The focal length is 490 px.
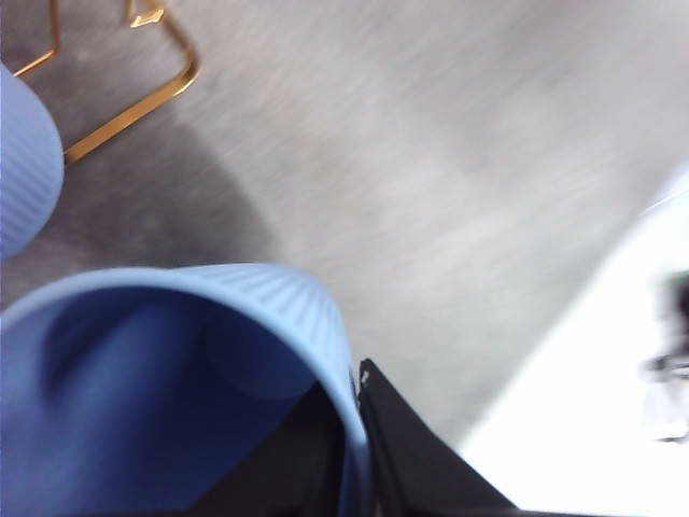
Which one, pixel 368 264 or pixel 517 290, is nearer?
pixel 368 264

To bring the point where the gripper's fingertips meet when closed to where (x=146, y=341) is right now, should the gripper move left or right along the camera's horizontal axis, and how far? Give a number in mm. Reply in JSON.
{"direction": "left", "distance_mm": 58}

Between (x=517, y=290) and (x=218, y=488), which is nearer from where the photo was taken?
(x=218, y=488)

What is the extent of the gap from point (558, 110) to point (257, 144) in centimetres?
21.5

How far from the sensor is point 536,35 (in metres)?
0.335

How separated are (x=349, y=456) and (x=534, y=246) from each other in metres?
0.279

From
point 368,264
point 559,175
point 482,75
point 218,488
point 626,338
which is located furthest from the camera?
point 626,338

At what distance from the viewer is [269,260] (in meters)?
0.258

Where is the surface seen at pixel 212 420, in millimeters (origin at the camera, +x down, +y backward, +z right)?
(51, -154, -44)

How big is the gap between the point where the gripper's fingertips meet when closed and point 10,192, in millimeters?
119

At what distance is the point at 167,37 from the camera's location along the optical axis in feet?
0.784

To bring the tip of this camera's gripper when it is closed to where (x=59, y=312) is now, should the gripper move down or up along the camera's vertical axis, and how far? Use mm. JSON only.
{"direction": "up", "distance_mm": 20}

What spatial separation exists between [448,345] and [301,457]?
0.768 ft

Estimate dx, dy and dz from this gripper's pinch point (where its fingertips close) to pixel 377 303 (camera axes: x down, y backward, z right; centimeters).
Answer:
(-0.4, -16.0, 1.3)

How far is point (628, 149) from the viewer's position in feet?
1.208

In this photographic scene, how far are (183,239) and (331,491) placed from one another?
0.183 meters

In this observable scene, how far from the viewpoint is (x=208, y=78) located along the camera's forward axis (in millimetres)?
246

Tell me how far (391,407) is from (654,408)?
364 mm

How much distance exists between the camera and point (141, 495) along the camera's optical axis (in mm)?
114

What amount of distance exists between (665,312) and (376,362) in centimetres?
25.0

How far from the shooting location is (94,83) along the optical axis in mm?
226

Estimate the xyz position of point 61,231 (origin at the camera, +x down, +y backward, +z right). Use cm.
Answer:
(-1.3, -22.0, -13.0)

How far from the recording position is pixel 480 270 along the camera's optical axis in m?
0.313

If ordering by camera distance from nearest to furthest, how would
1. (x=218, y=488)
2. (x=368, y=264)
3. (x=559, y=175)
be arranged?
1. (x=218, y=488)
2. (x=368, y=264)
3. (x=559, y=175)

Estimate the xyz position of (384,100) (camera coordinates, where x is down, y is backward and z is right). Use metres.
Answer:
(-0.093, -0.287, 0.019)

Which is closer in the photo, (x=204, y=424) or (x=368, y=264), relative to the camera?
(x=204, y=424)

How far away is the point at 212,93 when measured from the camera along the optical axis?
9.73 inches
